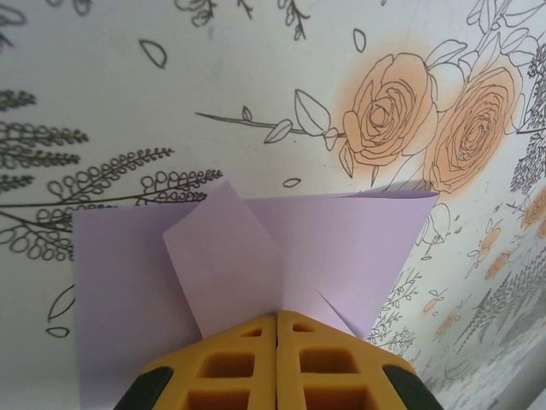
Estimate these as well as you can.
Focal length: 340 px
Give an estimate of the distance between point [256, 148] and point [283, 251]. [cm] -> About 2.9cm.
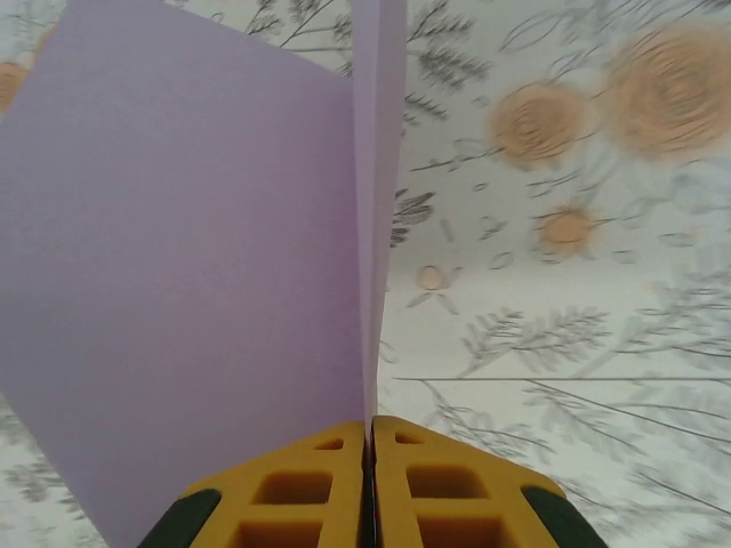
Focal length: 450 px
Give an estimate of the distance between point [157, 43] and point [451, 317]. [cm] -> About 17.0cm.
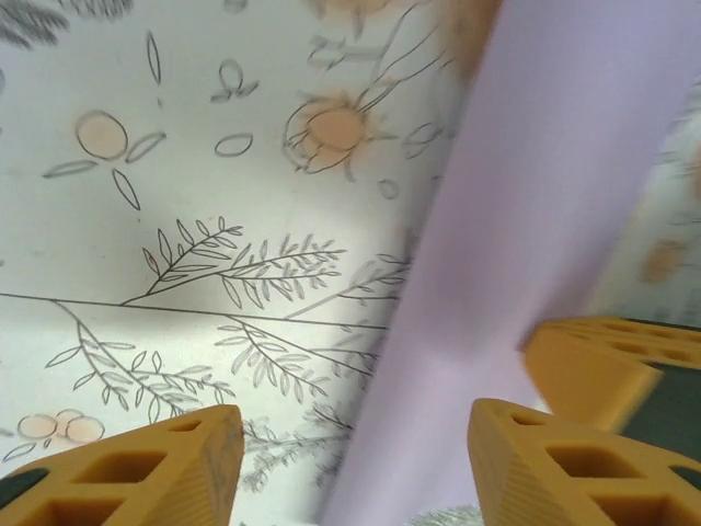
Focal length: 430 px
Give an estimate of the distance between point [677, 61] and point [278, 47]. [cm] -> About 11.6cm.
